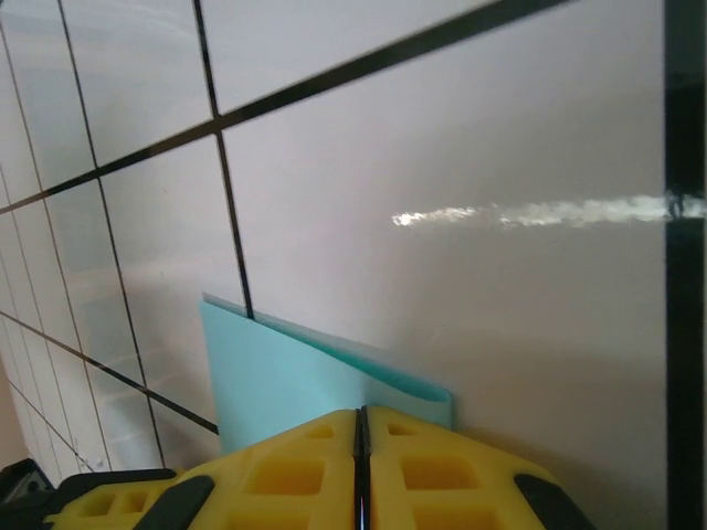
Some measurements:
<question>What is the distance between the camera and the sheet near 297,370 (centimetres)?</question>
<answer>11.4 centimetres or so.</answer>
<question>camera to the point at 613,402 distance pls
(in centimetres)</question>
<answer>Roughly 6.3 centimetres from the viewpoint.</answer>
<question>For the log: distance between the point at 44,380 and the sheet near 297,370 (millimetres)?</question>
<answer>Around 379 millimetres.</answer>
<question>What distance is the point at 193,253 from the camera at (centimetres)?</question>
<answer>14.0 centimetres or so.</answer>
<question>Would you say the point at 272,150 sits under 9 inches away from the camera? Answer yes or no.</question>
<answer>yes</answer>
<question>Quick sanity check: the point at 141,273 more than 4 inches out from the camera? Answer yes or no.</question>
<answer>yes</answer>
